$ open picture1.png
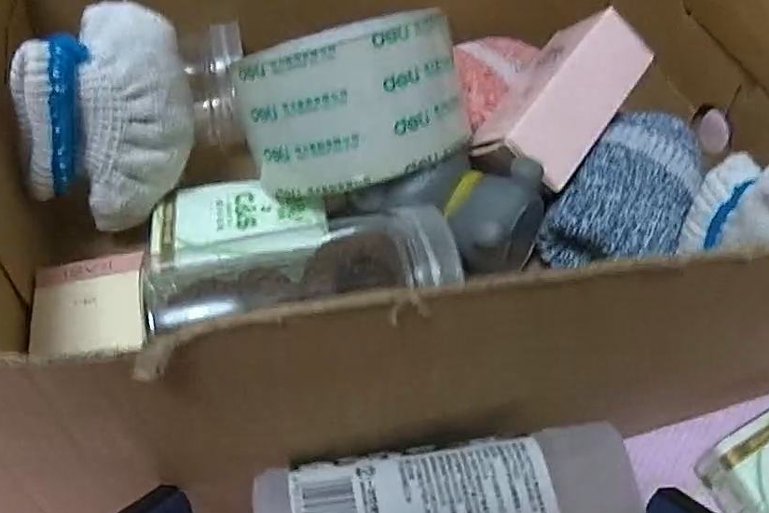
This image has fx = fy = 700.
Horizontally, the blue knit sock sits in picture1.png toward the right.
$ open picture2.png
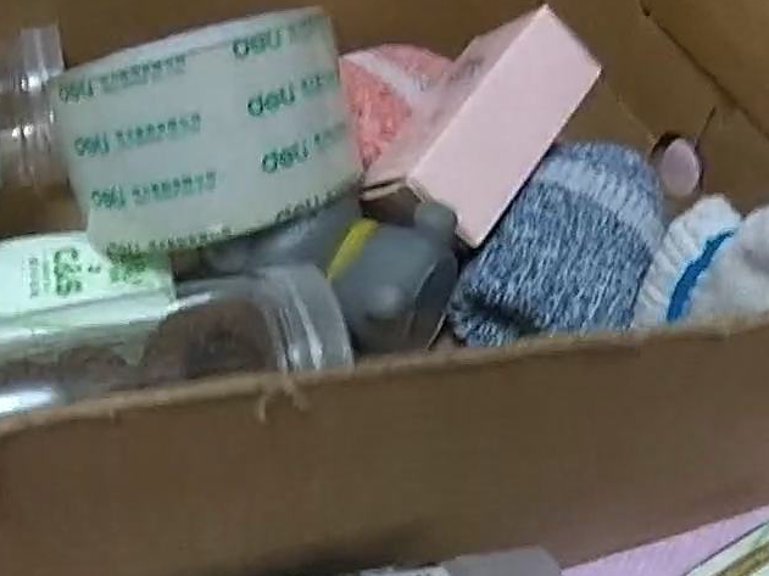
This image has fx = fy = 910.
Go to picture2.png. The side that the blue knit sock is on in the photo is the right.
